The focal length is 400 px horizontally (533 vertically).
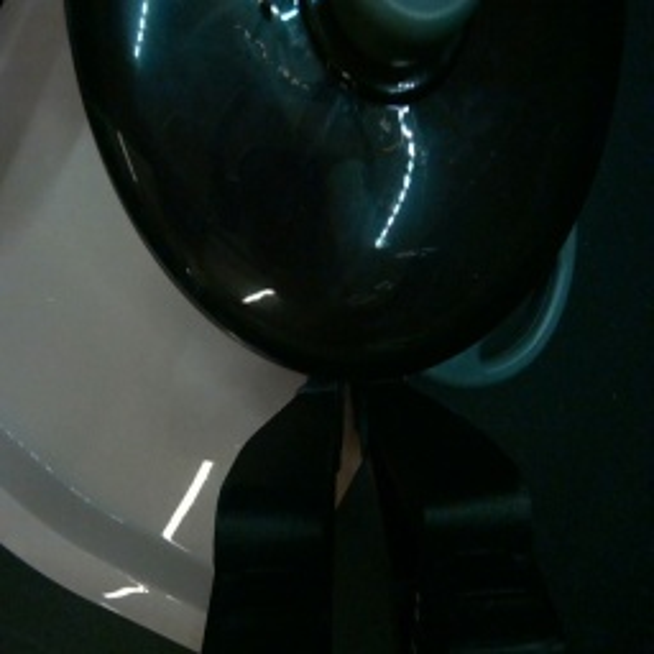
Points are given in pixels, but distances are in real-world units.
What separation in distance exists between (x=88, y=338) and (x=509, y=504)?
165mm

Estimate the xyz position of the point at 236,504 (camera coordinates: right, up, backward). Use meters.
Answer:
(-0.016, -0.024, -0.072)

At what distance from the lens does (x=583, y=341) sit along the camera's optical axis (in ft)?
0.592

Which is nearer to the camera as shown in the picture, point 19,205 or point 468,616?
point 468,616

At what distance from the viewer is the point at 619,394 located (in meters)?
0.185

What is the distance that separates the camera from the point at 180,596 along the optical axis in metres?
0.171

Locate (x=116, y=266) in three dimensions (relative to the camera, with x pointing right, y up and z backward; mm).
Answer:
(-87, 19, -165)

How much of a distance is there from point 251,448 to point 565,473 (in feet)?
0.546

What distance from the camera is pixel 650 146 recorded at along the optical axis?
174mm

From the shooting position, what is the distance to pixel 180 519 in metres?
0.177

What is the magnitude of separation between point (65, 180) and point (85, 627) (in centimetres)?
14.2

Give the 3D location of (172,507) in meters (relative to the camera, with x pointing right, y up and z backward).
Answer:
(-0.068, -0.059, -0.176)

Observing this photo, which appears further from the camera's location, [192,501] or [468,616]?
[192,501]

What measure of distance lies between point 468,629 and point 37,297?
180 millimetres

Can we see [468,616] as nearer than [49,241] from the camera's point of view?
Yes

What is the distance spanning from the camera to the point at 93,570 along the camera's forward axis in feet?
0.539

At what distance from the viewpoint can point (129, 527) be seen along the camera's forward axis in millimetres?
173

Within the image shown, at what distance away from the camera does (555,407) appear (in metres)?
0.183

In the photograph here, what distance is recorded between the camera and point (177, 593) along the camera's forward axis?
0.171 metres

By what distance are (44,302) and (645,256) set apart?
0.858ft

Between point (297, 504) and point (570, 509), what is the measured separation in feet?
0.571
